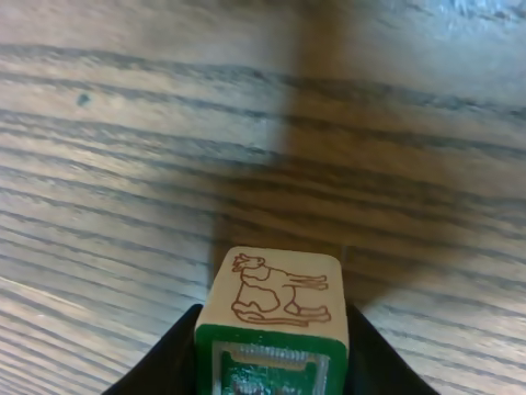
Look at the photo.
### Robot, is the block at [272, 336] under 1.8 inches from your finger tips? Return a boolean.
true

